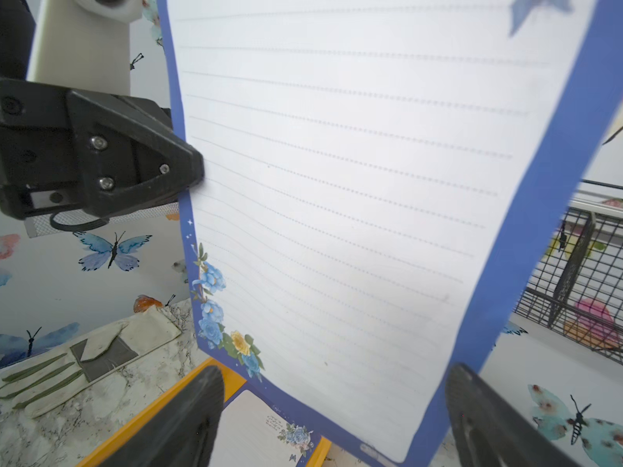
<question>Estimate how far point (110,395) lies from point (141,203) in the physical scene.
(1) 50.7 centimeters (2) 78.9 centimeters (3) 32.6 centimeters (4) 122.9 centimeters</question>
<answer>1</answer>
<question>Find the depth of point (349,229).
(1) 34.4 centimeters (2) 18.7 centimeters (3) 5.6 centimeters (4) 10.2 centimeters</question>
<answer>4</answer>
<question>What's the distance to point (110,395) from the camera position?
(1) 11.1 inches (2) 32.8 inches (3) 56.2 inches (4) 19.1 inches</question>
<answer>4</answer>
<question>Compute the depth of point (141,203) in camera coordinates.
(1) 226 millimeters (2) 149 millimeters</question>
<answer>2</answer>
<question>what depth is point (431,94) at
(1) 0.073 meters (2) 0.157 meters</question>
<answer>1</answer>
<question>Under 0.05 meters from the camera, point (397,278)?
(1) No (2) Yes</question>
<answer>1</answer>
